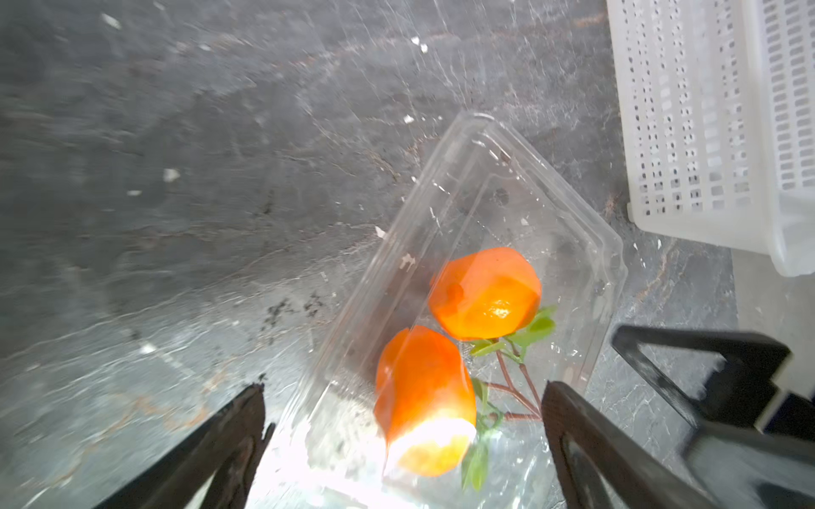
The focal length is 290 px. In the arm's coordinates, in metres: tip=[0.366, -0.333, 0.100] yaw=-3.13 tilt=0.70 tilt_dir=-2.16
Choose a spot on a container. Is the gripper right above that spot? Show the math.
Container: pixel (490, 197)
Where the gripper would land: (346, 346)
Error right in the image ≈ 0.109 m
Error up in the image ≈ 0.095 m
Image right, in the arm's axes = (cos(yaw), sin(yaw)) = (cos(-3.13), sin(-3.13)) = (-1.000, -0.012)
Image up, in the arm's axes = (-sin(yaw), cos(yaw)) = (0.012, -1.000)
Move = error right · image right + error up · image up = 0.109 · (-1.000, -0.012) + 0.095 · (0.012, -1.000) = (-0.108, -0.096) m
Target = tip + move = (0.366, -0.333) + (-0.108, -0.096) = (0.258, -0.429) m
Length of the move = √((-0.108)² + (-0.096)²) = 0.144 m
Lined up (within 0.02 m)? 0.144 ≥ 0.02, so no
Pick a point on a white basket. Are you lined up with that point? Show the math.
White basket: pixel (711, 60)
Where the gripper would land: (346, 346)
Error right in the image ≈ 0.241 m
Error up in the image ≈ 0.181 m
Image right, in the arm's axes = (cos(yaw), sin(yaw)) = (cos(-3.13), sin(-3.13)) = (-1.000, -0.012)
Image up, in the arm's axes = (-sin(yaw), cos(yaw)) = (0.012, -1.000)
Move = error right · image right + error up · image up = 0.241 · (-1.000, -0.012) + 0.181 · (0.012, -1.000) = (-0.239, -0.184) m
Target = tip + move = (0.366, -0.333) + (-0.239, -0.184) = (0.127, -0.517) m
Length of the move = √((-0.239)² + (-0.184)²) = 0.302 m
Lined up (within 0.02 m)? 0.302 ≥ 0.02, so no
